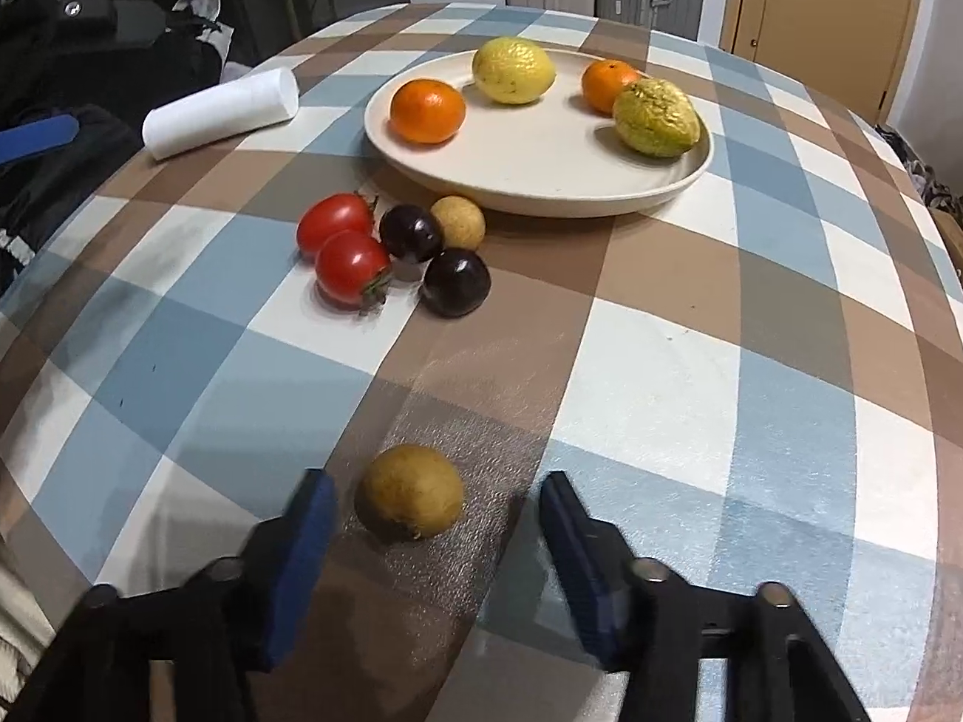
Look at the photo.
1. To grasp the brown round fruit at pixel [411, 485], what opening width is needed (cm)? Roughly is fine.
That'd be about 3 cm.
2. Camera distance of the cream plate (cm)? Roughly is fine.
Maybe 22 cm.
3. How far is the tomato at pixel [353, 272] from me, looking through this camera (cm)? Roughly is fine.
About 16 cm.
4. Distance of the brown round fruit at pixel [411, 485] from the lens (cm)? Roughly is fine.
Estimated at 12 cm.
5. Between the cream plate at pixel [546, 158] and the green fruit at pixel [657, 122], how far is it (cm)? Roughly is fine.
Straight line: 7 cm.
